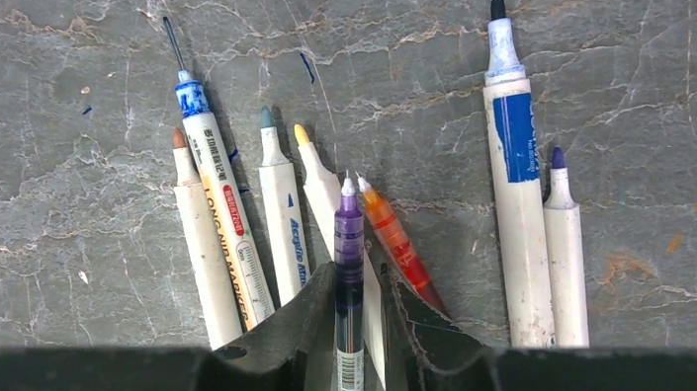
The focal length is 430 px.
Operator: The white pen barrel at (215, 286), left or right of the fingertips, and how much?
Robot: Left by 54 mm.
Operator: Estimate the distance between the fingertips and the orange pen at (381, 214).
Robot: 22 mm.
